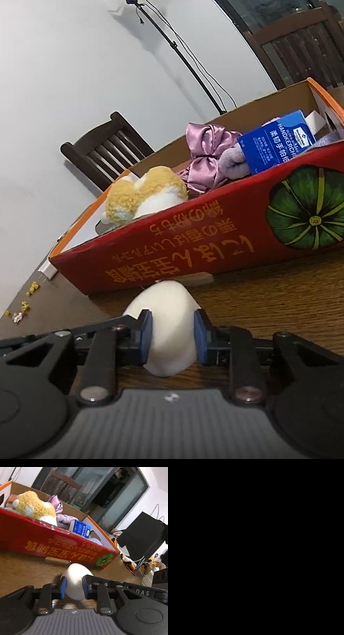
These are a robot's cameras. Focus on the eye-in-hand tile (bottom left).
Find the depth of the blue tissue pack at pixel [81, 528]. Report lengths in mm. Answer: 324 mm.
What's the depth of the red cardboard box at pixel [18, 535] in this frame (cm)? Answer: 12.9 cm.
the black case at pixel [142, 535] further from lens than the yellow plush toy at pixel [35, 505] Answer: Yes.
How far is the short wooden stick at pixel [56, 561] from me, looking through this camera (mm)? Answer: 204 mm.
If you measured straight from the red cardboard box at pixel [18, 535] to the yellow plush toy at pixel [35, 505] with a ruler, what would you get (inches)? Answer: 3.5 in.
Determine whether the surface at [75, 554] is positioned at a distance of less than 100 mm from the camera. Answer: No.
